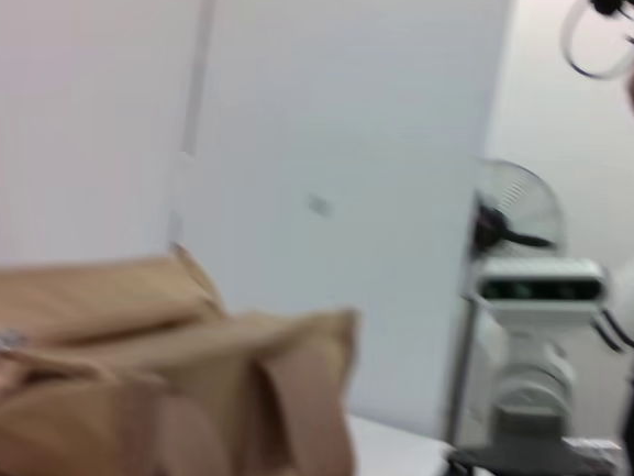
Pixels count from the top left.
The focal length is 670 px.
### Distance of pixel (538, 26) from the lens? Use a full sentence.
Looking through the camera, pixel (538, 26) is about 2.55 m away.

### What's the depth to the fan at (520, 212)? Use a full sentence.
The range from the camera to the fan at (520, 212) is 2.65 m.

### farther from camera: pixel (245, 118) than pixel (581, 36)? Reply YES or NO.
NO

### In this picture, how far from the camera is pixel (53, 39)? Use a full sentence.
The z-distance from the camera to pixel (53, 39) is 0.63 m.

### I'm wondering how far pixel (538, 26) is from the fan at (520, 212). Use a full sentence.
The distance from the fan at (520, 212) to pixel (538, 26) is 0.70 m.

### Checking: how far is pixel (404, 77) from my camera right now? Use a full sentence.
The camera depth at pixel (404, 77) is 0.87 m.

